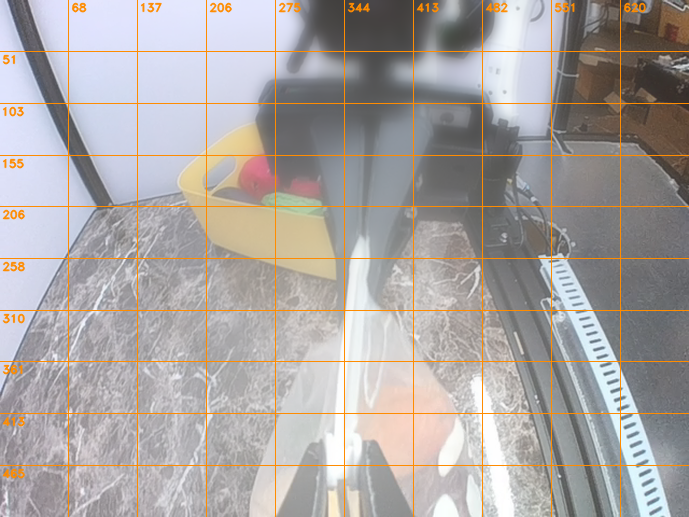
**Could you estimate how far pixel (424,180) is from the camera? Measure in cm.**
16.5

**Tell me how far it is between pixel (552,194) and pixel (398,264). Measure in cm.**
30.8

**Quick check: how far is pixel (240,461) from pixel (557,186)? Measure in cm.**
61.7

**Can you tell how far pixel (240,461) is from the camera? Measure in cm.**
31.3

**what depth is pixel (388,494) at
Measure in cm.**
6.5

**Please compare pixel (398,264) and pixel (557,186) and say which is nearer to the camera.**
pixel (398,264)

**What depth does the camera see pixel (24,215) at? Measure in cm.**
50.0

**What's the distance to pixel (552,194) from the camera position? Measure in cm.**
53.5

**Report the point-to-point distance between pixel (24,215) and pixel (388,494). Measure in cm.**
73.2

